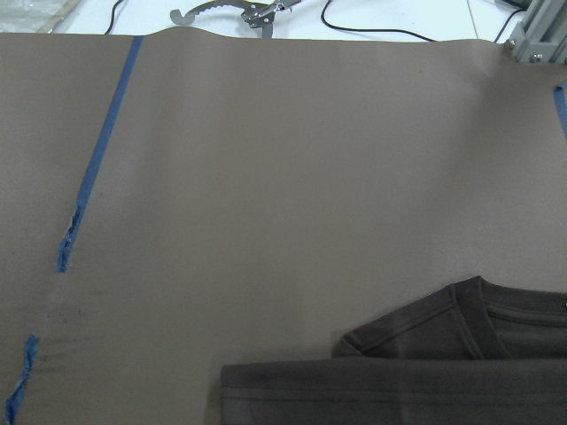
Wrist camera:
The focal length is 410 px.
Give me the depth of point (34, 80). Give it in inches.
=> Point (34, 80) lies at roughly 15.3 inches from the camera.
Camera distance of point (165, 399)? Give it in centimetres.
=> The camera sees point (165, 399) at a depth of 25.3 centimetres.
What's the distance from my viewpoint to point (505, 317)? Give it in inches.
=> Point (505, 317) appears at a camera distance of 10.8 inches.
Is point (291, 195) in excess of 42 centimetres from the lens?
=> no
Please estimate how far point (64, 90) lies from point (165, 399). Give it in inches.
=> The estimated distance from point (165, 399) to point (64, 90) is 11.6 inches.
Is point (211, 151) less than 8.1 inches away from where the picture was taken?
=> no
